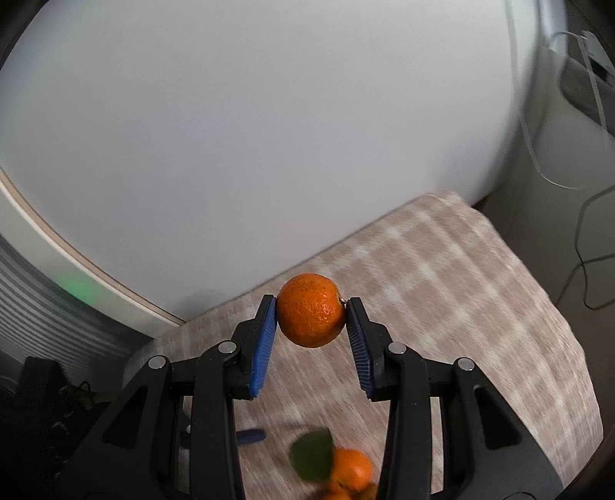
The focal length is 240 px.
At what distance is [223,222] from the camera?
0.552 ft

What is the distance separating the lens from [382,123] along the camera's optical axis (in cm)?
16.5

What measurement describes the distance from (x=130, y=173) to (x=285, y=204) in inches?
4.60

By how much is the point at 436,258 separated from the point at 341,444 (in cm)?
17.6

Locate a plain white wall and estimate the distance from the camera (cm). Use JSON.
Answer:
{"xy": [268, 135], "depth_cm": 13.7}

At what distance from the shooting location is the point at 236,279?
21.9cm

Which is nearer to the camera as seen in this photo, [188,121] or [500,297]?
[188,121]

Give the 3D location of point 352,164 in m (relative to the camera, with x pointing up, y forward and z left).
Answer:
(0.063, 0.183, -0.035)

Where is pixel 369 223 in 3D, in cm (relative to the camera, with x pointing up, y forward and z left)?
(2.1, 24.8, -6.5)

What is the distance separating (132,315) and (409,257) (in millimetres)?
272

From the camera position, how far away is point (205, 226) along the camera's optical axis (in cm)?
16.4

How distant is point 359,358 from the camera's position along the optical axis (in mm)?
83

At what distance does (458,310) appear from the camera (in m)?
0.161

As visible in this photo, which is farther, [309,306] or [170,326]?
[170,326]

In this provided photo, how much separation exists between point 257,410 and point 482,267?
0.755ft

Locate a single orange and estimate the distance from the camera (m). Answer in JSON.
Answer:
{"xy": [311, 309], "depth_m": 0.106}

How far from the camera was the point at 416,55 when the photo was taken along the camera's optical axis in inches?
4.95

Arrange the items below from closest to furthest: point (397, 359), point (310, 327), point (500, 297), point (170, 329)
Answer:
point (397, 359) → point (310, 327) → point (500, 297) → point (170, 329)

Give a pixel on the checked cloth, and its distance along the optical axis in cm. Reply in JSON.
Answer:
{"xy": [442, 276], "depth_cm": 18.2}

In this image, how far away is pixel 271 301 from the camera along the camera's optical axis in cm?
11.2
